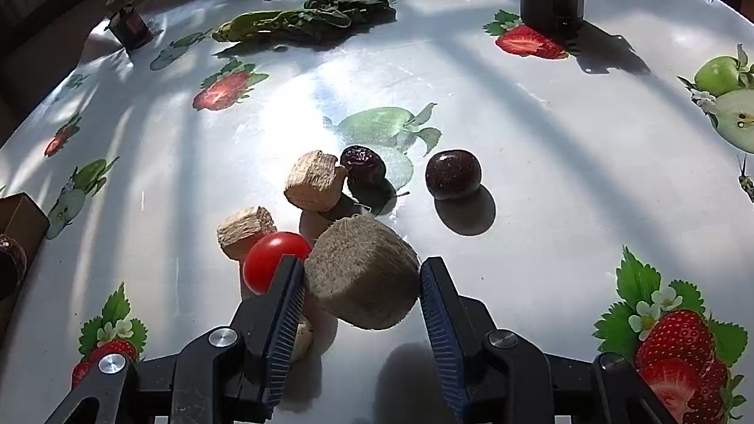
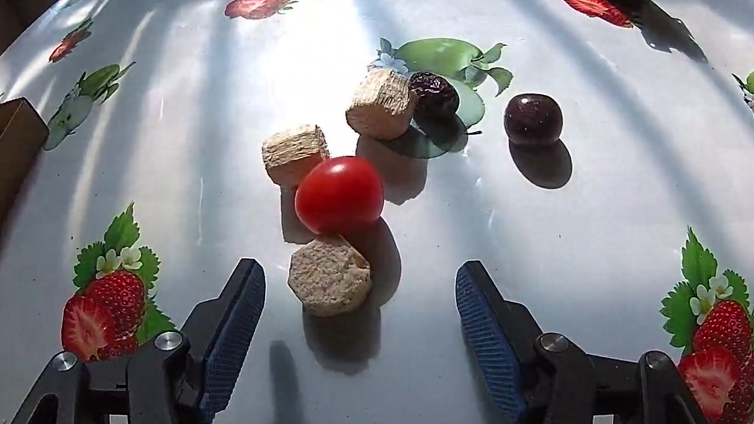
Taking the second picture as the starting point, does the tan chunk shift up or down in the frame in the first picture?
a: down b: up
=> b
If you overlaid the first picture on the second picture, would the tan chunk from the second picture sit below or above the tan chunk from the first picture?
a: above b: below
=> b
